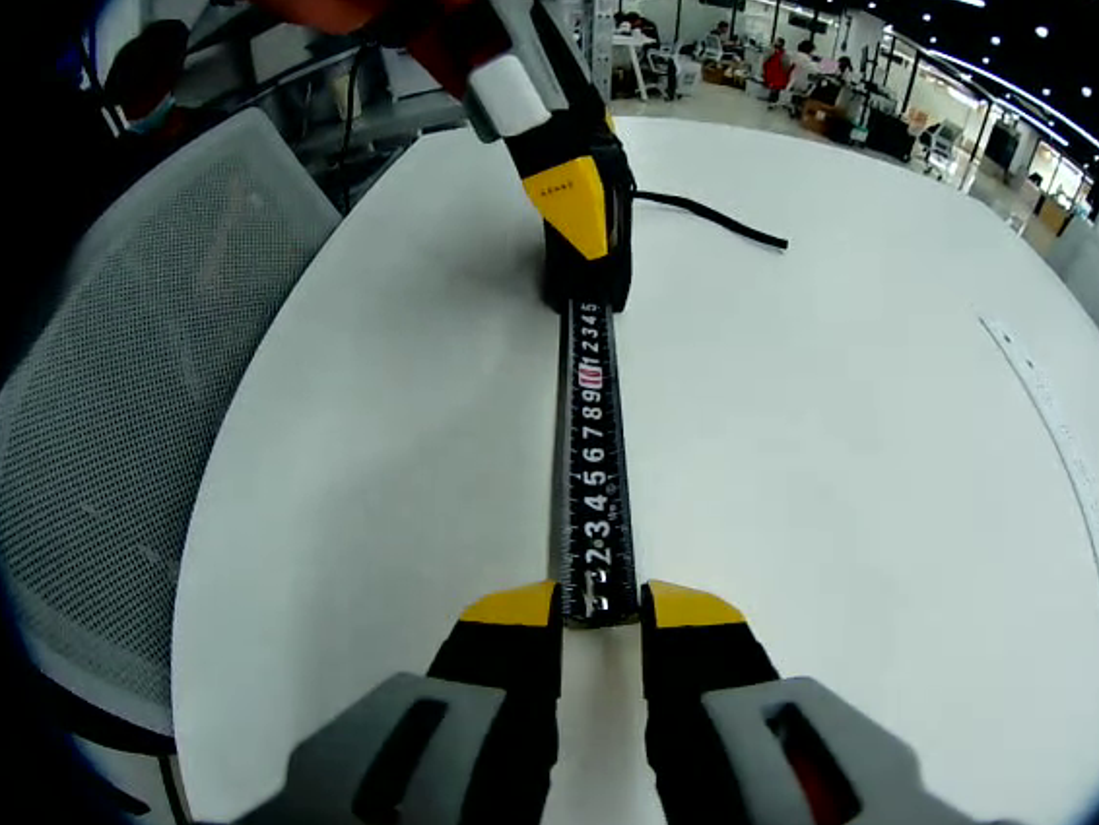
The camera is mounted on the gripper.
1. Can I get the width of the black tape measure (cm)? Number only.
2.3
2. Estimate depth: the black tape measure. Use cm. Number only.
11.6
